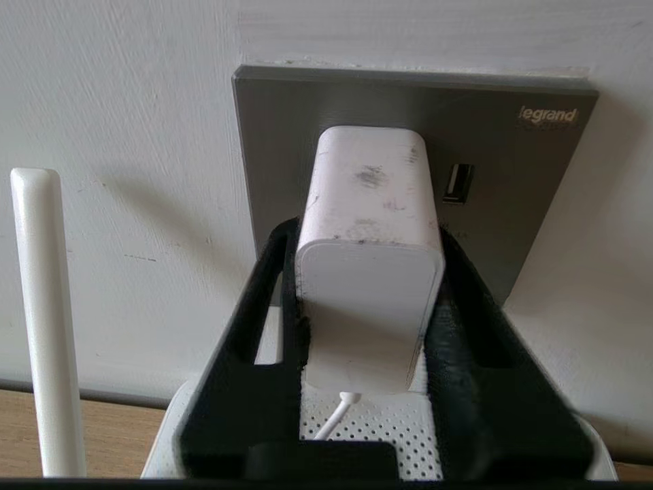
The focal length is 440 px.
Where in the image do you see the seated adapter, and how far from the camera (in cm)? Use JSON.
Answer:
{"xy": [369, 225], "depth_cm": 9.4}

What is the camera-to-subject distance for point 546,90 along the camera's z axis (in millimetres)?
115

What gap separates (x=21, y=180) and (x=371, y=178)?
0.118 meters

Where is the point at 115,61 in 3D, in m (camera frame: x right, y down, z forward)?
(-0.064, -0.056, 0.134)

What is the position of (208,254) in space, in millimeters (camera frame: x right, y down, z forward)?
(-50, 4, 186)

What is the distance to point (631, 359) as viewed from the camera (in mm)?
212

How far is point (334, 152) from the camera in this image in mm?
115

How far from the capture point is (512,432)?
67 millimetres

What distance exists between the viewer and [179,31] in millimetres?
127

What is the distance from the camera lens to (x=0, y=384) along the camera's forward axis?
27.7 cm

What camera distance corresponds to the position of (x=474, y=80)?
0.120 m

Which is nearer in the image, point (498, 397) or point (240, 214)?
point (498, 397)

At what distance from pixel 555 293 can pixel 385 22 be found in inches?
5.17

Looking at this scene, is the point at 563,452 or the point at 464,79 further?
the point at 464,79

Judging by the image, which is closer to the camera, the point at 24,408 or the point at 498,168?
the point at 498,168

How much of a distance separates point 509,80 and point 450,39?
2.0 centimetres

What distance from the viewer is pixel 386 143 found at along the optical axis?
119 millimetres

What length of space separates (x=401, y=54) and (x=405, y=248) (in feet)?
0.214
